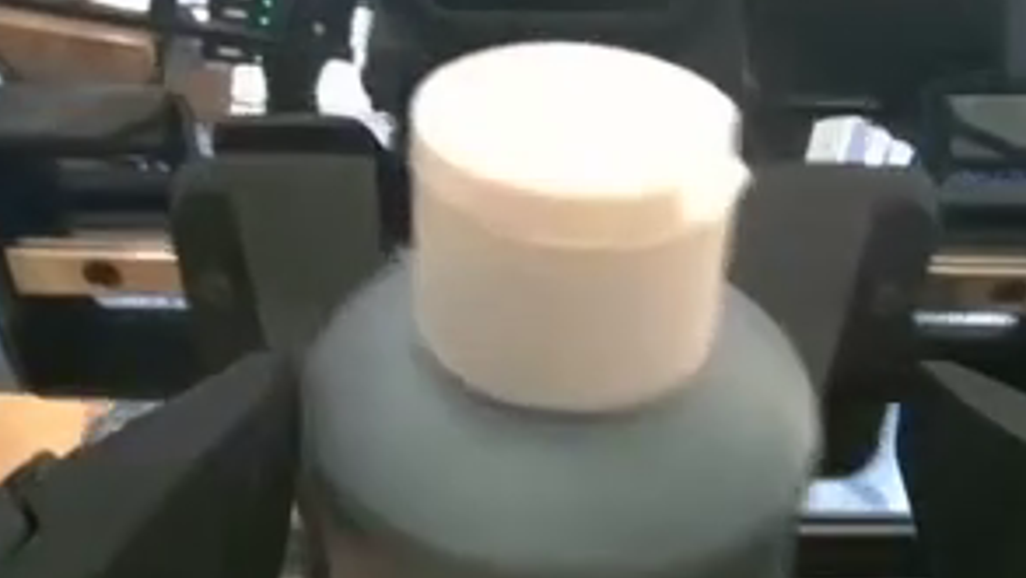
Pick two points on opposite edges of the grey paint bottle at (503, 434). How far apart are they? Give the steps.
Physical size ≈ 4.4 cm
Edge pixels: (309, 434), (814, 434)
Apparent size = 814 − 309 = 505 px
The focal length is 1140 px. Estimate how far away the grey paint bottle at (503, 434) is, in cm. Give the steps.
Distance from the camera = focal length × physical size / apparent size = 1140 × 4.4 / 505 = 9.9 cm
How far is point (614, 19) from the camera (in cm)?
17.0
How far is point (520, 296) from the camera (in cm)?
8.6
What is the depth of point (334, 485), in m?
0.095
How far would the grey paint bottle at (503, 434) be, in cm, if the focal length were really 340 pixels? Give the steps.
Distance from the camera = focal length × physical size / apparent size = 340 × 4.4 / 505 = 3.0 cm
